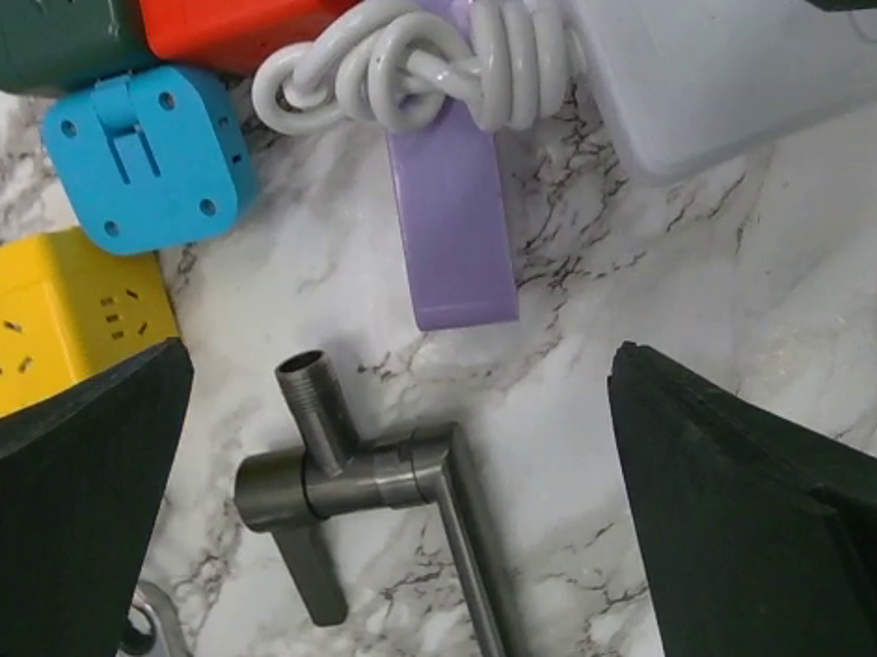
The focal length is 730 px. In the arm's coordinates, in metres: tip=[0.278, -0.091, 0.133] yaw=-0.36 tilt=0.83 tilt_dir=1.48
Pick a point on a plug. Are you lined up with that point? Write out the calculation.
Plug: at (149, 155)
Going straight down, the gripper lands at: (475, 317)
Error right in the picture ≈ -0.110 m
Error up in the picture ≈ 0.049 m
Picture right, in the arm's axes = (cos(yaw), sin(yaw)) = (cos(-0.36), sin(-0.36)) = (0.936, -0.352)
Picture up, in the arm's axes = (-sin(yaw), cos(yaw)) = (0.352, 0.936)
Move = error right × picture right + error up × picture up = -0.110 × (0.936, -0.352) + 0.049 × (0.352, 0.936) = (-0.086, 0.085) m
Target = tip + move = (0.278, -0.091) + (-0.086, 0.085) = (0.192, -0.006) m
Length of the move = √((-0.086)² + 0.085²) = 0.121 m
Lined up (within 0.02 m)? 0.121 ≥ 0.02, so no
